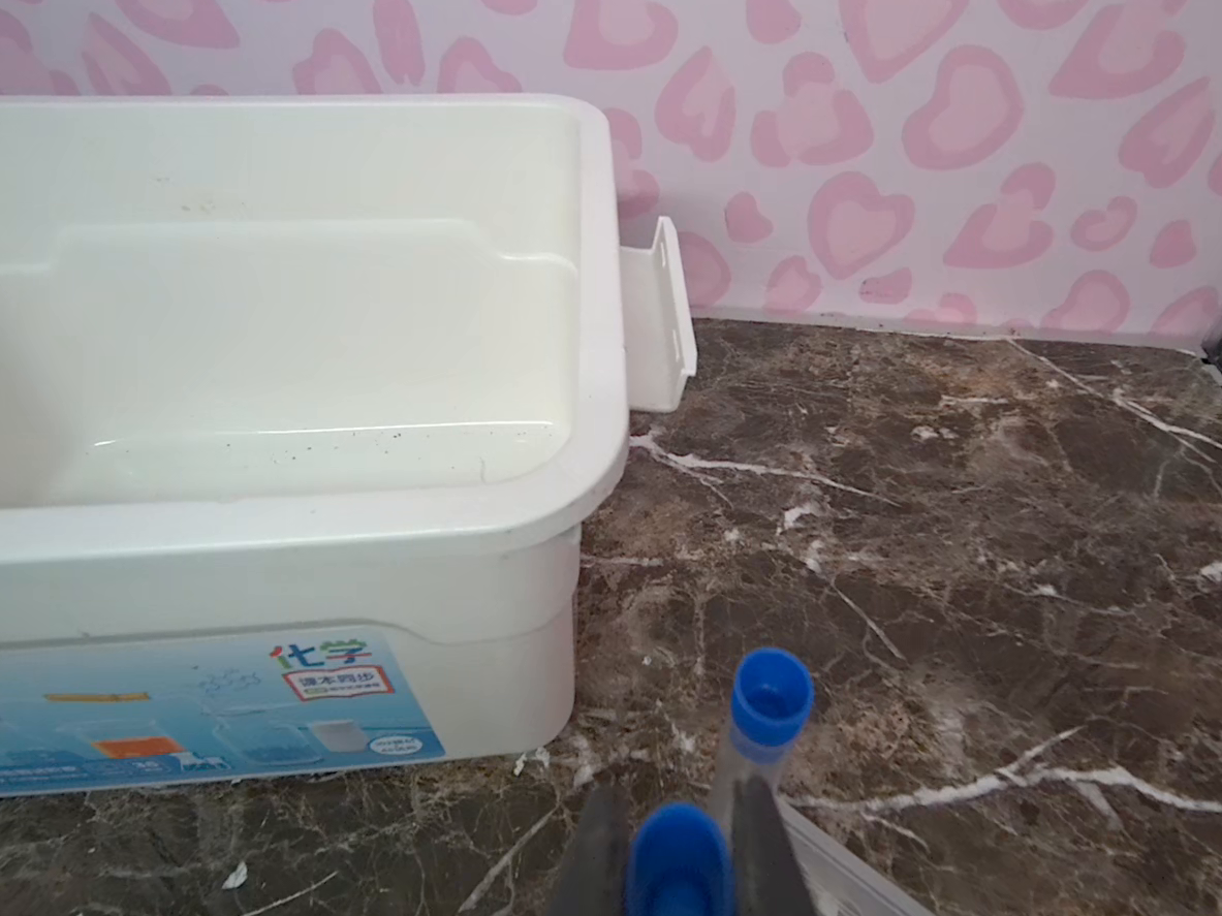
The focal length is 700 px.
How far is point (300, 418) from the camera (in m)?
0.390
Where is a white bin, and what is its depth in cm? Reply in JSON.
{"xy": [157, 393], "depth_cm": 37.3}
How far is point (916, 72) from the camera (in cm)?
42.7
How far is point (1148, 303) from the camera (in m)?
0.517
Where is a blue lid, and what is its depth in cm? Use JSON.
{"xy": [681, 862], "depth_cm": 8.5}
